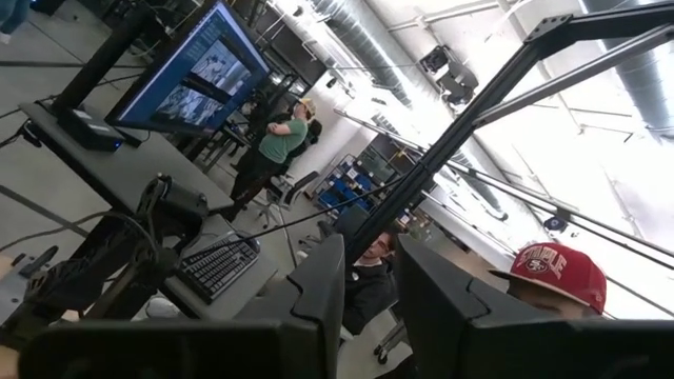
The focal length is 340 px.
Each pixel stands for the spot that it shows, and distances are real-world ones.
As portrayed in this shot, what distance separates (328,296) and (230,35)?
3.535ft

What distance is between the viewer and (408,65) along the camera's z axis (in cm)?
435.0

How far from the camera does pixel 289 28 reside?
5007mm

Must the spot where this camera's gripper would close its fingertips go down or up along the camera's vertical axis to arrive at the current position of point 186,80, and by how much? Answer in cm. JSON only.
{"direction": "up", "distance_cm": 34.2}

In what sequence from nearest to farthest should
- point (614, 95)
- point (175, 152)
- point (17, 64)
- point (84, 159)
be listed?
point (84, 159), point (175, 152), point (614, 95), point (17, 64)

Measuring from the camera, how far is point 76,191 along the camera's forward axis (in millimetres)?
2454

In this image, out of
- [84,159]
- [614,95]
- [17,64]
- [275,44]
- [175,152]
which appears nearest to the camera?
[84,159]

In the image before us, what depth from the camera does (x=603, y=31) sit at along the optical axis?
0.541 m

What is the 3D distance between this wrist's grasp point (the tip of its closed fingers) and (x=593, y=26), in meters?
0.666

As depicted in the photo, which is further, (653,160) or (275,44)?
(275,44)

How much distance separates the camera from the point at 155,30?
3.118ft

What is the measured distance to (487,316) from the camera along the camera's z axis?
0.192ft

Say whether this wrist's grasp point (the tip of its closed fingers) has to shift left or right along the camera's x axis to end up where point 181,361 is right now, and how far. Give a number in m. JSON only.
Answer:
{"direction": "left", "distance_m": 0.027}

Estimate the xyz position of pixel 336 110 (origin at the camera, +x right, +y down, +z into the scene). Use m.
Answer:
(-0.051, -1.274, 5.252)

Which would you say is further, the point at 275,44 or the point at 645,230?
the point at 275,44

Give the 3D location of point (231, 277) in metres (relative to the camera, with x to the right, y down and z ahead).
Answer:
(-0.331, 0.258, 1.036)

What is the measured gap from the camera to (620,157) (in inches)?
119.75

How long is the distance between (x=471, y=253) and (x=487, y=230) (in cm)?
40.7

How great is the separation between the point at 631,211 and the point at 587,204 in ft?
1.630

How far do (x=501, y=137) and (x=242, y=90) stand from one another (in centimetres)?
379.9

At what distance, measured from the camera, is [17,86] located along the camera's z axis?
297.1cm

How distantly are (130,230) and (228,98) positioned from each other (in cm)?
93.1

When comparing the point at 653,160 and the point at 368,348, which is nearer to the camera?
the point at 653,160

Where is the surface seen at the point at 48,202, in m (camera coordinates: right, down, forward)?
(-1.872, 0.064, 2.172)

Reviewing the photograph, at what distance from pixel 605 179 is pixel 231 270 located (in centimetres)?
385.2

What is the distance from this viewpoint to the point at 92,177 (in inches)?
33.53

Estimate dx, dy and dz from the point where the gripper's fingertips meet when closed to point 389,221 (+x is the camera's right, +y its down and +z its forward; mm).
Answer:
(86, 37, 557)
